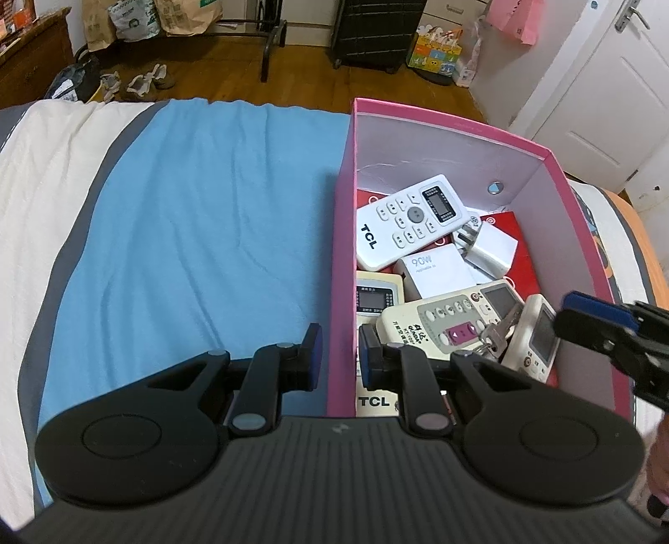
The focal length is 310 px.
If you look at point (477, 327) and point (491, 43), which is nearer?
point (477, 327)

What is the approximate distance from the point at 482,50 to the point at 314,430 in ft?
6.044

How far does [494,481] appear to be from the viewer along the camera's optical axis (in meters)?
0.041

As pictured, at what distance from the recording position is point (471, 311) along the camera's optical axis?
0.222 meters

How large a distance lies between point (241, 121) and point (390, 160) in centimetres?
20.1

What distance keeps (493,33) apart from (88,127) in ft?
5.637

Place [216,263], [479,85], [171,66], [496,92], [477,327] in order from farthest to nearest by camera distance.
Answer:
[479,85] > [496,92] > [171,66] > [216,263] > [477,327]

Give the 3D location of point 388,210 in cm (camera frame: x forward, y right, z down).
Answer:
(28.0, 4.6, -4.6)

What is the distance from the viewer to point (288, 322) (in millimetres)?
248

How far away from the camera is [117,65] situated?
1.004 meters

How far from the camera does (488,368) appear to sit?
3.22 inches

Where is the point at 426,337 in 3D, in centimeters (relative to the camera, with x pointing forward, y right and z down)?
(19.8, 5.8, 5.0)

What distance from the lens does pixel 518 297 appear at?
24.3 cm

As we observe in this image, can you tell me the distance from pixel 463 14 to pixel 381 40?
553mm

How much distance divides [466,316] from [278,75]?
4.232 ft

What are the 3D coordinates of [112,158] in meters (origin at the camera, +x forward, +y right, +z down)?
(0.289, -0.269, -0.123)

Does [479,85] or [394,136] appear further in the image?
[479,85]

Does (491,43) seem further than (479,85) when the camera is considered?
No

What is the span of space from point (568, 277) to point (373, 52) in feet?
4.545

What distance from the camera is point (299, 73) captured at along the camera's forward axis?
1.184m

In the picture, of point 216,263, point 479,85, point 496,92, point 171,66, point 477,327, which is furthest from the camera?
point 479,85

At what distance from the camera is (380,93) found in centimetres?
122.5

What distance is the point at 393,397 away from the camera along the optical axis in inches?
8.07
